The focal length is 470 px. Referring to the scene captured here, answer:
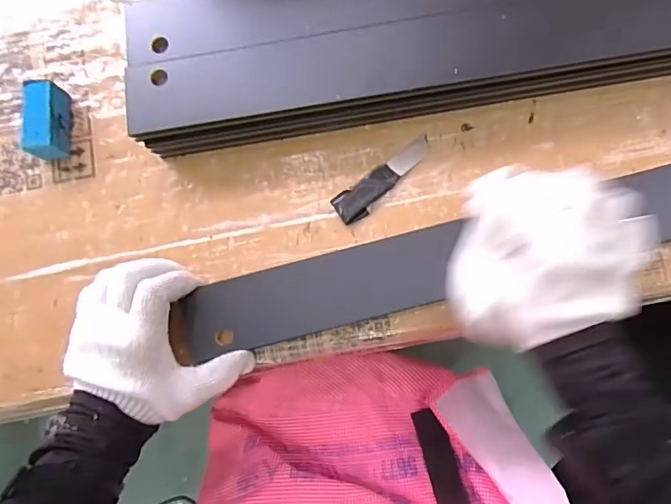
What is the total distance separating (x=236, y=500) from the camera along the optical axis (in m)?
0.449

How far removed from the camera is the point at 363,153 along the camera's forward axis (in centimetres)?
42.6

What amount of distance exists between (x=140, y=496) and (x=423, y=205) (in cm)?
71.5

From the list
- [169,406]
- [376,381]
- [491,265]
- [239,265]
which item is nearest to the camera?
[491,265]

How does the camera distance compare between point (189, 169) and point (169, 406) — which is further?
point (189, 169)

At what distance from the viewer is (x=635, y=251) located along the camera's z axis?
320 mm

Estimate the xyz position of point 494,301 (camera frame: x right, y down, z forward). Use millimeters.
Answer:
(121, 37, 339)

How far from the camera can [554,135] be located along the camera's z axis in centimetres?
39.2

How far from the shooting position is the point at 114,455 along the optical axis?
36.3cm

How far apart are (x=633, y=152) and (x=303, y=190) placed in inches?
11.19

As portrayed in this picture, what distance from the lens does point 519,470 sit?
411mm

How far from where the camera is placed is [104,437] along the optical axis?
36.1 centimetres

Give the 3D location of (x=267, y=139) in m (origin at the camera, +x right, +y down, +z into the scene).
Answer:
(-0.055, -0.096, 0.447)

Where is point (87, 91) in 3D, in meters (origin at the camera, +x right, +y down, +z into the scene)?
(-0.216, -0.140, 0.493)

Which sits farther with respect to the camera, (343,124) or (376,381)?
(376,381)

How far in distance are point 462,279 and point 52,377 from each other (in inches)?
14.17

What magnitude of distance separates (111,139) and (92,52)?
0.084 m

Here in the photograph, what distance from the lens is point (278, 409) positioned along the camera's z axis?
503 millimetres

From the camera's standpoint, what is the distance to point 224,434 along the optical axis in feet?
1.794

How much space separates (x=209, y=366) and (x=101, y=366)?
74 millimetres

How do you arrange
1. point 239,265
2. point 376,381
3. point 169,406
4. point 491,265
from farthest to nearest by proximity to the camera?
point 376,381 → point 239,265 → point 169,406 → point 491,265

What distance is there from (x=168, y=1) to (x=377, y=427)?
432 mm

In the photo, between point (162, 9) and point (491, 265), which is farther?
point (162, 9)
